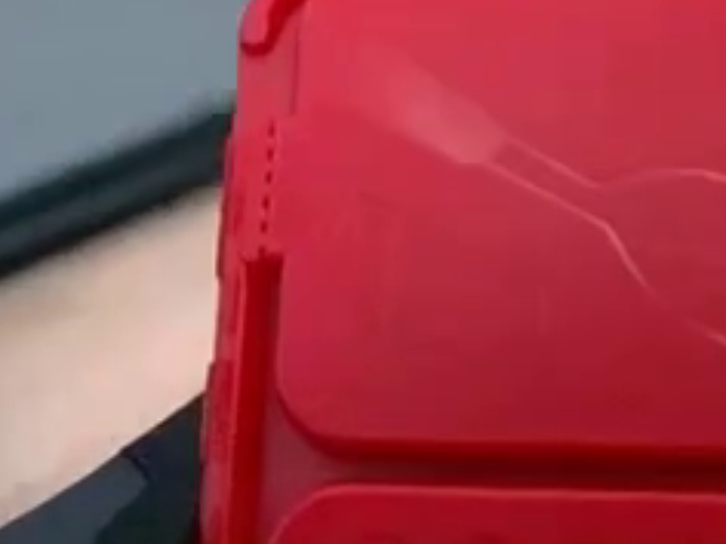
What is the depth value of the red box near (579, 324) (inches)? Answer: 2.6 in
how much farther is point (124, 10) compared to point (312, 1)
Answer in inches. Answer: 47.1 in
I'd like the distance from the camera to point (201, 213). Answer in inches. Answer: 13.0 in
If I'm looking through this camera, how far away is point (629, 444) (inches)? Answer: 2.5 in
